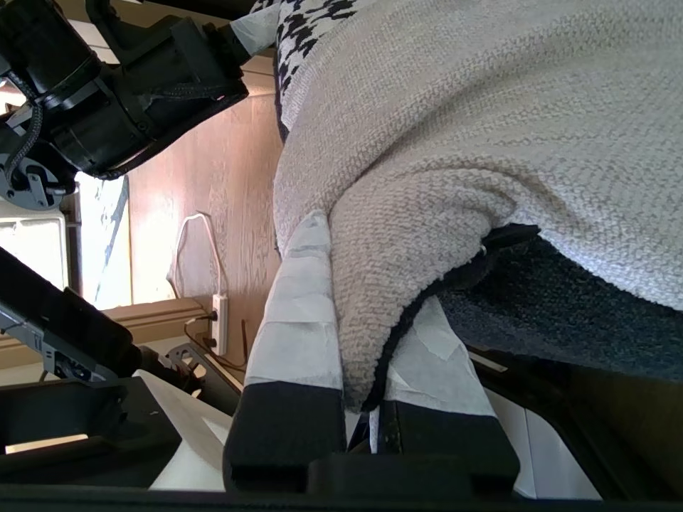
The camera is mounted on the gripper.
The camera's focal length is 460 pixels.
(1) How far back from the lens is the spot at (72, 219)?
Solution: Approximately 3548mm.
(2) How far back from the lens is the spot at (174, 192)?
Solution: Approximately 1945mm.
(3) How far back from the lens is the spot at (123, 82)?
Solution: Approximately 347mm.
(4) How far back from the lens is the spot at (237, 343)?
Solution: Approximately 1562mm.
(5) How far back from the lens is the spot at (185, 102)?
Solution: Approximately 359mm.
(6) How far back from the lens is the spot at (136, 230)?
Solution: Approximately 2458mm.
